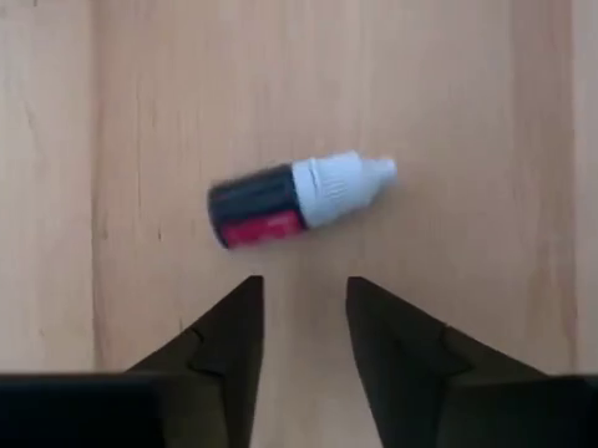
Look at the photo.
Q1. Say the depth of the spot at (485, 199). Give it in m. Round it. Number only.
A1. 0.11

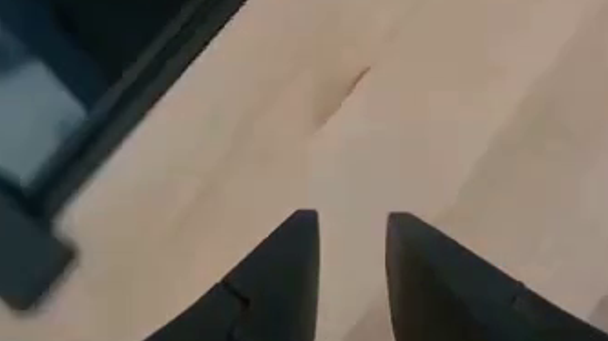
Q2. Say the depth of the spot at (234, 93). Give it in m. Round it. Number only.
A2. 0.20

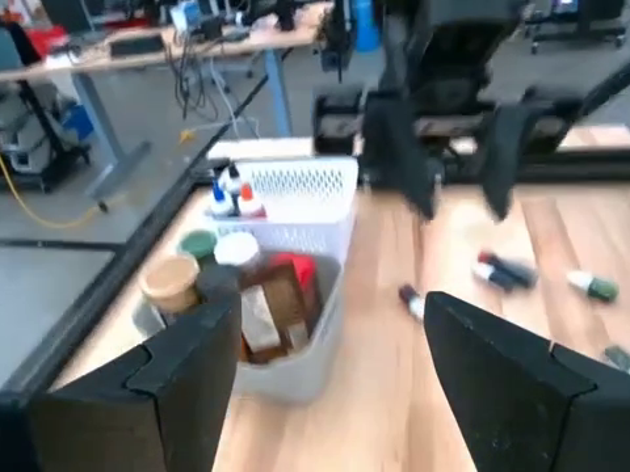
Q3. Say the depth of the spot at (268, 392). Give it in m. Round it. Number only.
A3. 0.41

